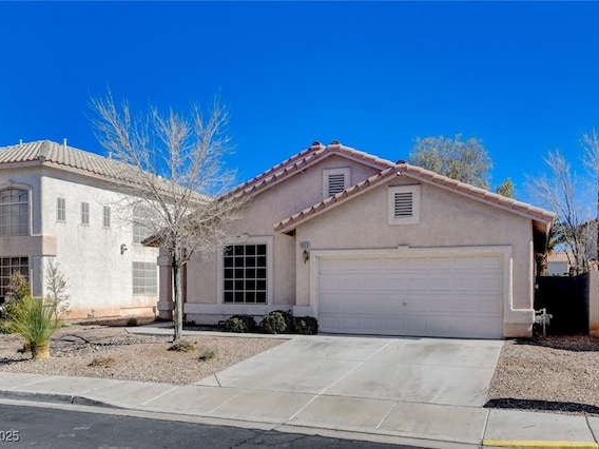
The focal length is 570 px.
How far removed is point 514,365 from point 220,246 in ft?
31.1

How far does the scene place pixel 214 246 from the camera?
1708 centimetres

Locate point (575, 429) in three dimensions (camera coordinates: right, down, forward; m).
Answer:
(3.48, 2.59, 7.16)

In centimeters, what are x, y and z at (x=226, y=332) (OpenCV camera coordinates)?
(-211, 312, 1632)

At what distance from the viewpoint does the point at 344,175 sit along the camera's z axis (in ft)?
58.5

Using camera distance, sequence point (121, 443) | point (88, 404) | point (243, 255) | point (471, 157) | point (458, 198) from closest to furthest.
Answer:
point (121, 443), point (88, 404), point (458, 198), point (243, 255), point (471, 157)

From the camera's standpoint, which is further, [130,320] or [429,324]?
[130,320]

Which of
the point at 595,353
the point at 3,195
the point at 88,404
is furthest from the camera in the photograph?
the point at 3,195

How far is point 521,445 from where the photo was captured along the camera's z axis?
6.71 meters

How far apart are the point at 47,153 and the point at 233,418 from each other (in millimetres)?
18803

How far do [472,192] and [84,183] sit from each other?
54.6 feet

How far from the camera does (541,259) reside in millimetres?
23115

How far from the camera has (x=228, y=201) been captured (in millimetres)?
17086

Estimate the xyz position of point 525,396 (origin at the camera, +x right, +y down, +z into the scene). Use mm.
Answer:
(3486, 2657, 8739)

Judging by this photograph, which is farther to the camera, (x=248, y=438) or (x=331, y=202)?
(x=331, y=202)

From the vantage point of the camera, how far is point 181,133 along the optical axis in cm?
1424

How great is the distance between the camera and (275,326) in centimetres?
1565

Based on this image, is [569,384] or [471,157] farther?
[471,157]

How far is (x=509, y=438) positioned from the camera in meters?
6.92

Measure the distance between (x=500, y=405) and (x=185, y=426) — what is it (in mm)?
4611

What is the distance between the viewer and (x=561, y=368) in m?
10.4

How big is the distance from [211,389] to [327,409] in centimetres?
236

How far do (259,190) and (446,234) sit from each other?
6.14m
